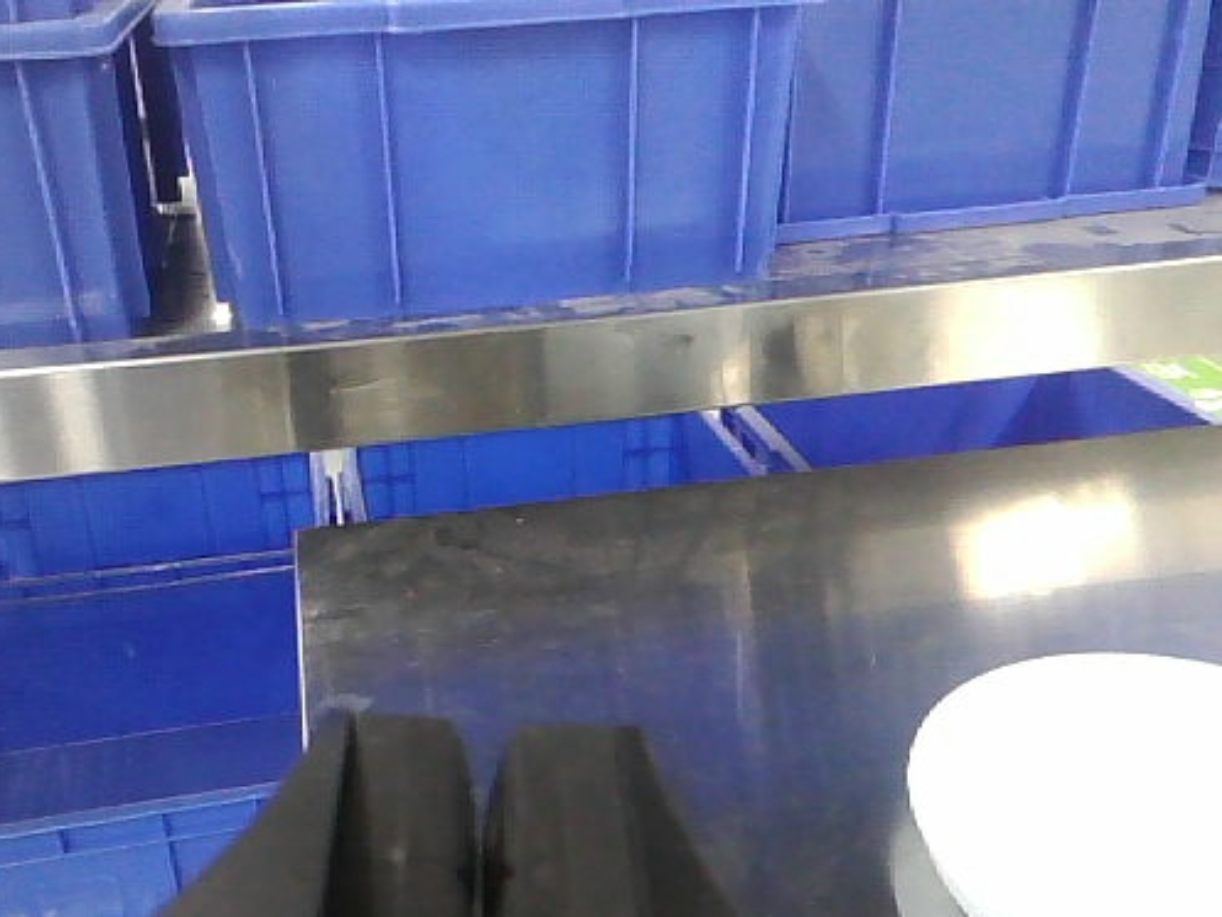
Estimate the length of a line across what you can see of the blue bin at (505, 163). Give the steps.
Actual size ≈ 32.3 cm
Edges: (193, 163), (780, 163)
Size in the image = 780 − 193 = 587 px
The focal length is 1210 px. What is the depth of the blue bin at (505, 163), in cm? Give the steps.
Depth = focal length × actual size / size in the image = 1210 × 32.3 / 587 = 66.6 cm
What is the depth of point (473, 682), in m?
0.53
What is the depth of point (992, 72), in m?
0.77
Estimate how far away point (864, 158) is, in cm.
78.4
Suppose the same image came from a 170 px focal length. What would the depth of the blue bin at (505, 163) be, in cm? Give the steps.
Depth = focal length × actual size / size in the image = 170 × 32.3 / 587 = 9.4 cm
